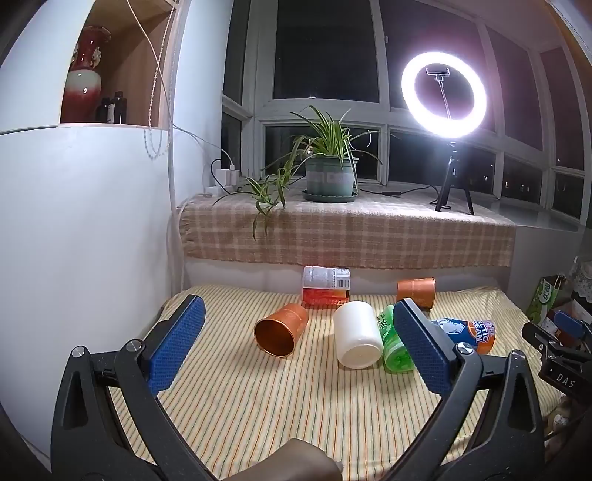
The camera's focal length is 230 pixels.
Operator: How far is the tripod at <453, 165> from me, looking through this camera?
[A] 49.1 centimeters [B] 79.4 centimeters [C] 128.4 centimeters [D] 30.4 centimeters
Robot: A
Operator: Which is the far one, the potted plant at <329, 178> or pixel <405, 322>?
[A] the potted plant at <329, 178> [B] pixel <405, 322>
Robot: A
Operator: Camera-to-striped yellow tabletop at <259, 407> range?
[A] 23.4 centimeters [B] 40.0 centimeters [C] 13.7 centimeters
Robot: A
